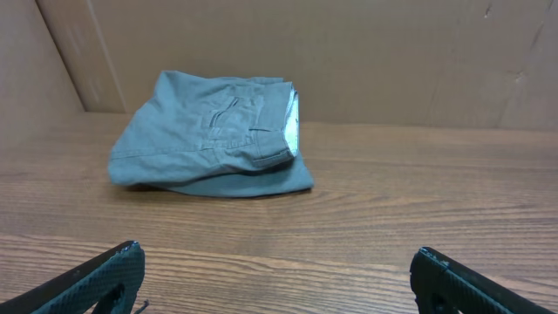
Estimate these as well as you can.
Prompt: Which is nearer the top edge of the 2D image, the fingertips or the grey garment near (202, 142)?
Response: the grey garment near (202, 142)

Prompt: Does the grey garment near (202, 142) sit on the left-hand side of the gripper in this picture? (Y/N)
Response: Y

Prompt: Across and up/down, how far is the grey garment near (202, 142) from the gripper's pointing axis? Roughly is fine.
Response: left: 10 cm and down: 7 cm

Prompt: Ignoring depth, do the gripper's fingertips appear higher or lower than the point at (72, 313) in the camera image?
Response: higher

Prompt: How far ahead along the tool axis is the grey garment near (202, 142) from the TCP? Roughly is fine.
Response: ~27 cm

